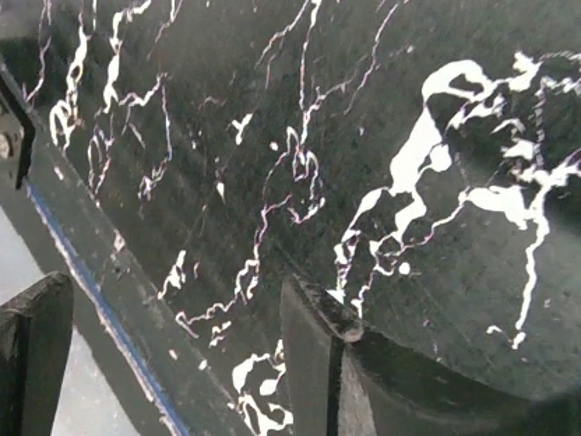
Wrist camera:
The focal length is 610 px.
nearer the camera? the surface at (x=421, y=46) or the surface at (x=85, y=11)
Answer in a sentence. I'd say the surface at (x=421, y=46).
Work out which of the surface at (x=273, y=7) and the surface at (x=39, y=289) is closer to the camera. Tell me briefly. The surface at (x=39, y=289), by the look of it.
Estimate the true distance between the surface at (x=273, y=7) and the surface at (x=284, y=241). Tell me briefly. Close to 9.6 centimetres.
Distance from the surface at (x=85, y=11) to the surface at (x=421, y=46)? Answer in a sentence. The distance is about 20.7 centimetres.
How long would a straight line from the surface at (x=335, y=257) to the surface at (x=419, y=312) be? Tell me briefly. roughly 3.9 centimetres
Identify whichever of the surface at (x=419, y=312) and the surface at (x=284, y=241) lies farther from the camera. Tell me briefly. Probably the surface at (x=284, y=241).
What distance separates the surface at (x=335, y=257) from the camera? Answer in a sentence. I'd say 24.6 centimetres.
